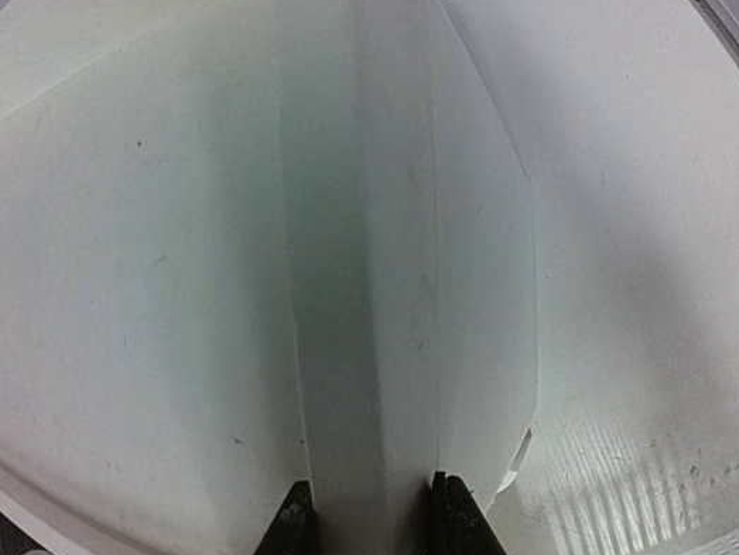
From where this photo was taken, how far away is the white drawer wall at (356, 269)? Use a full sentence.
The distance between the lens and the white drawer wall at (356, 269) is 66 mm.
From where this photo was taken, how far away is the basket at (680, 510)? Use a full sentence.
The distance between the lens and the basket at (680, 510) is 256 mm.
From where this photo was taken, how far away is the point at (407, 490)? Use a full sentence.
The distance between the lens and the point at (407, 490) is 73 mm.
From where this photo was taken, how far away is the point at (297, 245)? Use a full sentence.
The distance between the lens and the point at (297, 245) is 68 mm.
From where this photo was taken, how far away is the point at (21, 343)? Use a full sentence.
The distance between the lens and the point at (21, 343) is 163 mm.
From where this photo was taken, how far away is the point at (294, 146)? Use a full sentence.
The distance between the lens and the point at (294, 146) is 67 mm.
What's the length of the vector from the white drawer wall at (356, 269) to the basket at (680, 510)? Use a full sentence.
The straight-line distance between the white drawer wall at (356, 269) and the basket at (680, 510) is 325 mm.
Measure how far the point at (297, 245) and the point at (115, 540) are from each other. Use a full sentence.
Measured in 3D, the distance from the point at (297, 245) to the point at (115, 540) is 136 mm.
